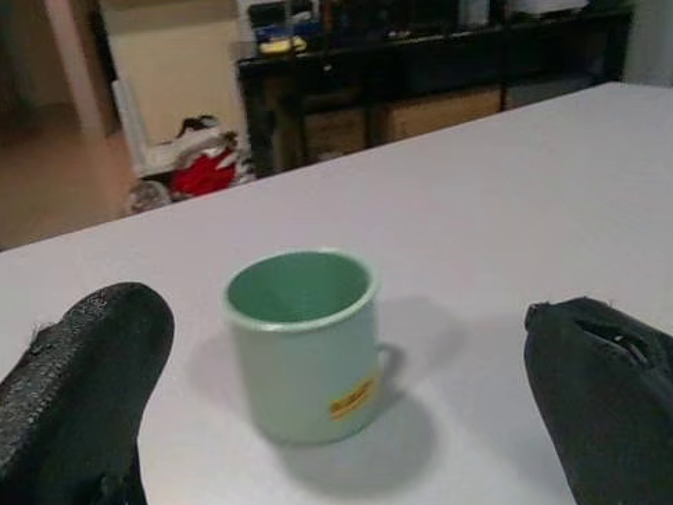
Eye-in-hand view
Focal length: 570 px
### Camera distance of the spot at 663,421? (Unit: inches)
About 2.7 inches.

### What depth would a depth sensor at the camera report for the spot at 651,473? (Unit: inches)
About 2.8 inches.

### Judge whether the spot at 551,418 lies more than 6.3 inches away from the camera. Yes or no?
No.

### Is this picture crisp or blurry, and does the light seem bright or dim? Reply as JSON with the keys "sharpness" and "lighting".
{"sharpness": "blurry", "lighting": "dim"}

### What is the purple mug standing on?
The mug is pale green; it's on a white table.

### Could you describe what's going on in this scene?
A pale green mug sits on a white tabletop between the two dark fingers of a gripper. Behind the table there is a dark shelf unit with assorted items on it, and a pile of things including something bright red lies near the wall.

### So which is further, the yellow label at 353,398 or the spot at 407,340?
The spot at 407,340.

